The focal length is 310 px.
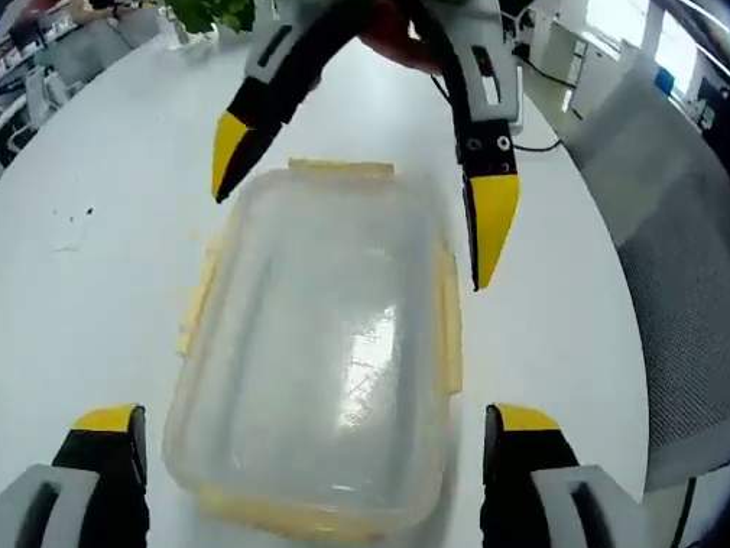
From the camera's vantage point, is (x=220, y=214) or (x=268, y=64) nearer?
(x=268, y=64)

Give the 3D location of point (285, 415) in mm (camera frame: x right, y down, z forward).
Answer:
(-45, 85, 164)

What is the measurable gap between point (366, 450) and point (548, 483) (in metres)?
0.123

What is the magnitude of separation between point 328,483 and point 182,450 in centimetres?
9.3

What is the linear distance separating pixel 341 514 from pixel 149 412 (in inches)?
5.48

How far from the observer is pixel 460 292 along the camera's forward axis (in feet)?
0.698

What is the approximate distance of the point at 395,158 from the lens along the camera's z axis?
0.931 ft

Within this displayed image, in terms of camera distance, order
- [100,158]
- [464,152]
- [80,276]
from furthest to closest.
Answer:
[100,158], [80,276], [464,152]

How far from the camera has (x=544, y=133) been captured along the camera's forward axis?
34.6 centimetres

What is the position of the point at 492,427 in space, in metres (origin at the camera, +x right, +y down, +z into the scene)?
(0.047, 0.055, 0.095)

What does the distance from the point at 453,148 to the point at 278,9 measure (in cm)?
23.4

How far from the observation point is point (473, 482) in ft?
0.479

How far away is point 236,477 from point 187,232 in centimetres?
19.8

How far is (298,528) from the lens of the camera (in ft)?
0.413

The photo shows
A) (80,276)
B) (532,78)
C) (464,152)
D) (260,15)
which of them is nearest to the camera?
(464,152)

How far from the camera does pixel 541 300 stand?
21.3 centimetres

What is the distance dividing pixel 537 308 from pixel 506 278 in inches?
1.36

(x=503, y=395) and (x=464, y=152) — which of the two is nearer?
(x=464, y=152)

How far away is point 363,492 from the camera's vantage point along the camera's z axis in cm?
14.3

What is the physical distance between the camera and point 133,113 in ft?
1.176

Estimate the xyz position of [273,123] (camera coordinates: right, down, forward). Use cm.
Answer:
(-4.5, -7.7, 13.8)

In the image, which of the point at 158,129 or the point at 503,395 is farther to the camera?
the point at 158,129

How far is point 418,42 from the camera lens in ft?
0.399
